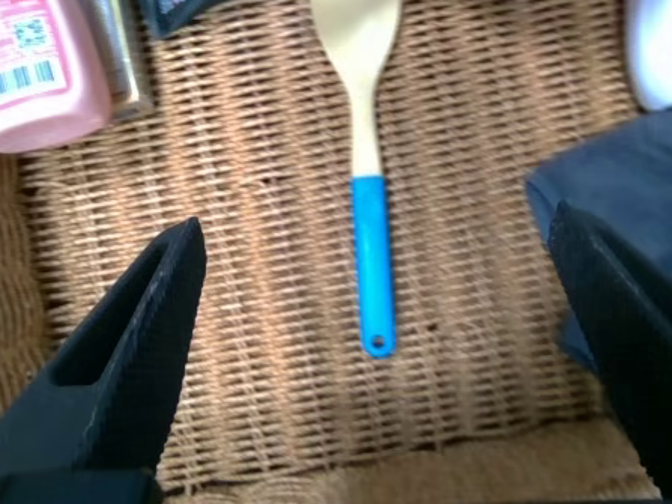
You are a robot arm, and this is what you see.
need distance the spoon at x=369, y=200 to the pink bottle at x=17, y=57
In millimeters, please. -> Taking depth into account, the spoon at x=369, y=200 and the pink bottle at x=17, y=57 are 143mm apart.
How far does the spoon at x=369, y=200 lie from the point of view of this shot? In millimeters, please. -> The spoon at x=369, y=200 sits 211mm from the camera.
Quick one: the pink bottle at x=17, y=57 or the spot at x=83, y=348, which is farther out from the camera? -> Of the spot at x=83, y=348 and the pink bottle at x=17, y=57, the more distant from the viewpoint is the pink bottle at x=17, y=57.
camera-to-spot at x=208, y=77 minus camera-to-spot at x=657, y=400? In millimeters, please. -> How much farther the spot at x=208, y=77 is than the spot at x=657, y=400 from the camera: 141mm.
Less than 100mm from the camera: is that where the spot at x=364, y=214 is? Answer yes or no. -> no
